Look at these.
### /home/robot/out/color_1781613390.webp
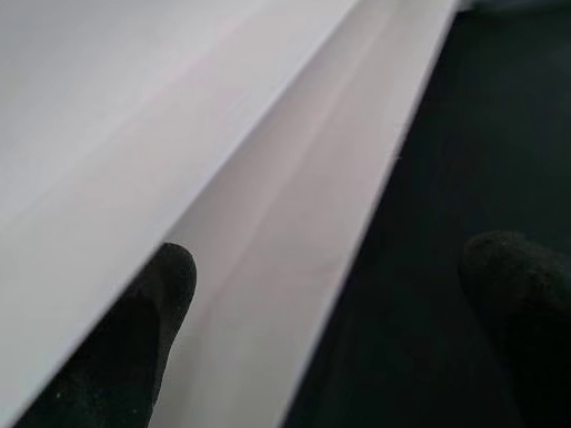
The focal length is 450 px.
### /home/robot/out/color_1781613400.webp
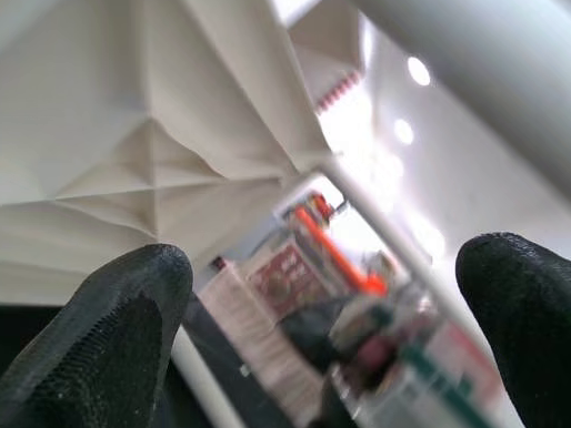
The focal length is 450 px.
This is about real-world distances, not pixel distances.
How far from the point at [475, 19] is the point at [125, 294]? approximately 12.0 cm
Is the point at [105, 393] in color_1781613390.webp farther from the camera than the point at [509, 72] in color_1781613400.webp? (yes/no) no
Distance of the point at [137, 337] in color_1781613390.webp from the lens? approximately 7.6 cm
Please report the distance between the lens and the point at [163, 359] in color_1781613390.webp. approximately 8.9 cm
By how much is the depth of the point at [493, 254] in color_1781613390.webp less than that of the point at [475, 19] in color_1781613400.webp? 3.8 cm
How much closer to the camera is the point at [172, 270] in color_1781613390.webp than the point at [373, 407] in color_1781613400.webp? 89.5 cm
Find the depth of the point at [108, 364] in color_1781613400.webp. approximately 6.4 cm
